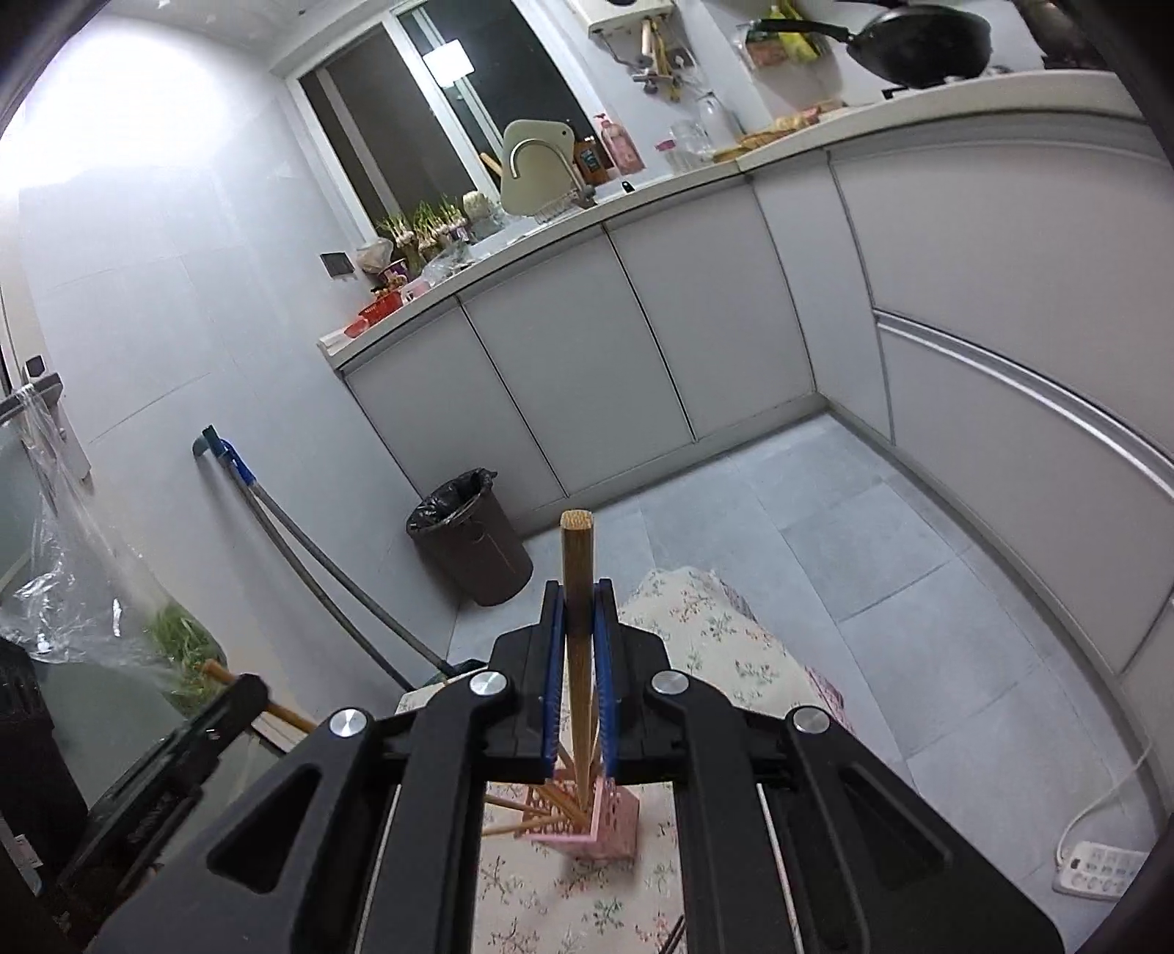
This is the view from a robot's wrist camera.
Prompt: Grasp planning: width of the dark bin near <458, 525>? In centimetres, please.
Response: It's about 22.6 centimetres across.

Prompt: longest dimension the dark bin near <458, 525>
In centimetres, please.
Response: 36.5 centimetres end to end.

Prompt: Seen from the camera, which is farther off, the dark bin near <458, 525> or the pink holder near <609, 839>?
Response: The dark bin is the more distant one.

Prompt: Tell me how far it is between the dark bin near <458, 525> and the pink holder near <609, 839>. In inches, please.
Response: Roughly 33.6 inches in a straight line.

